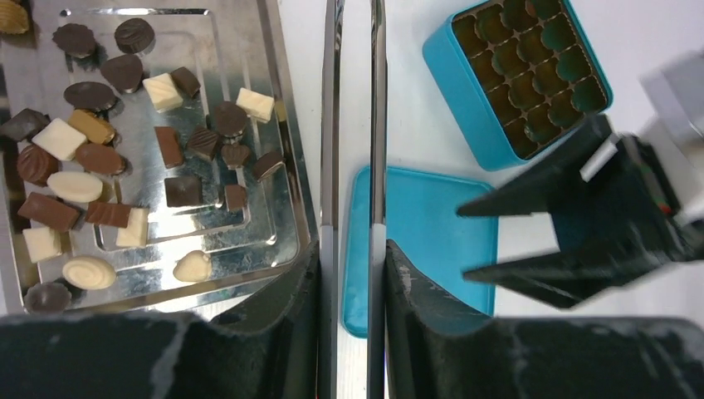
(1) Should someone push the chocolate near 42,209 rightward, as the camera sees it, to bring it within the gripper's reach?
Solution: Yes.
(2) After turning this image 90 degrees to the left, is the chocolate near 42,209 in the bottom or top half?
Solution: Bottom.
